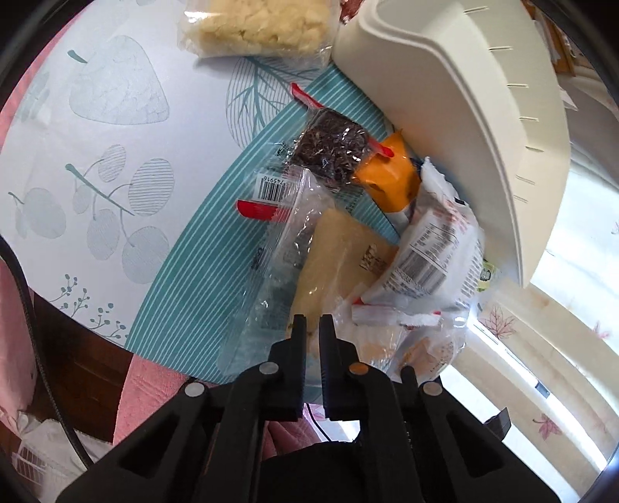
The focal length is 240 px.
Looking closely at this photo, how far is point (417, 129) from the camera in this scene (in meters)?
0.120

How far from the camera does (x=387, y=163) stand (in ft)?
0.454

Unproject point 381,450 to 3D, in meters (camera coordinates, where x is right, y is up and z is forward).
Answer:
(0.018, -0.046, 0.043)

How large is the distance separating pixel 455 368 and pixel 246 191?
0.444m

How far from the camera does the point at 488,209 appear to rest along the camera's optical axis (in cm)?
13.2

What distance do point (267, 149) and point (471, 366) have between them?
0.450 meters

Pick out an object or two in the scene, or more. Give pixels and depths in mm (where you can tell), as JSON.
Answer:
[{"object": "white basket", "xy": [464, 115], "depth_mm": 75}, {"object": "dark seeded bar", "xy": [329, 154], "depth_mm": 124}, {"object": "orange packet", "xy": [391, 178], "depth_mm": 141}, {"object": "clear-wrapped pale cake", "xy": [332, 263]}, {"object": "round table", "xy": [115, 135]}, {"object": "barcode", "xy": [421, 270], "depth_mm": 121}]

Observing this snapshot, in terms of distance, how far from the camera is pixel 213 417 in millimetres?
62

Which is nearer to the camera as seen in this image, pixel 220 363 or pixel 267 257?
pixel 267 257

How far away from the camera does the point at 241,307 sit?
166 millimetres

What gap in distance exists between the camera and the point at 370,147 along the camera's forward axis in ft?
0.409

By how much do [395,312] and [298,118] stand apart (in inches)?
5.05

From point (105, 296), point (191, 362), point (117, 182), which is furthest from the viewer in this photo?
point (191, 362)

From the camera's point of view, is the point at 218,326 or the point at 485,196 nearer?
the point at 485,196

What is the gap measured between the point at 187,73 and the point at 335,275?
0.141 metres

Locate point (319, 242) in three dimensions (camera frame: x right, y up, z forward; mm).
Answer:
(6, 10, 123)

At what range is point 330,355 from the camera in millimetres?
86

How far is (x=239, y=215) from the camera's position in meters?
0.137
